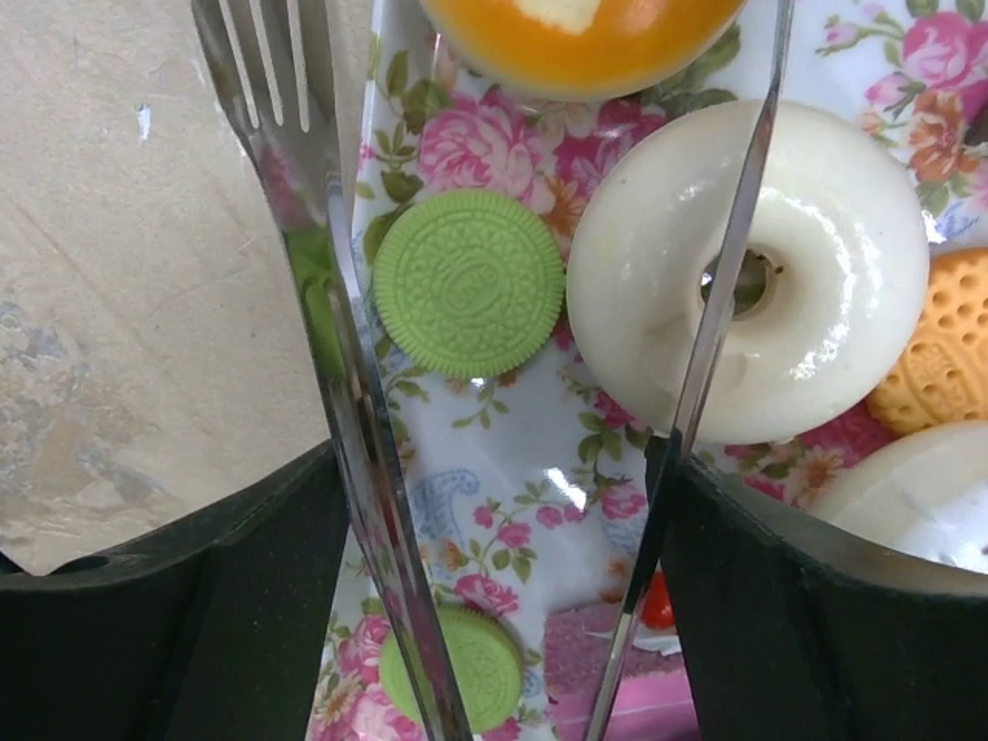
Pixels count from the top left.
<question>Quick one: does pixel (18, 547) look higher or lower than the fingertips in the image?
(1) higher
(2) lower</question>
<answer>(2)</answer>
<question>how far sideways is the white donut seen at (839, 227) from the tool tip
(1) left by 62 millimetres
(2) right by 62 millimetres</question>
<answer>(2)</answer>
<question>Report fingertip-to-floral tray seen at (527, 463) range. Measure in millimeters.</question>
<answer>18 millimetres.</answer>
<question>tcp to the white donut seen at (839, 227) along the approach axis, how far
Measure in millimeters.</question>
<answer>10 millimetres.</answer>
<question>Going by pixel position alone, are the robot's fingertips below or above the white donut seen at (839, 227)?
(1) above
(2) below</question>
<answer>(2)</answer>
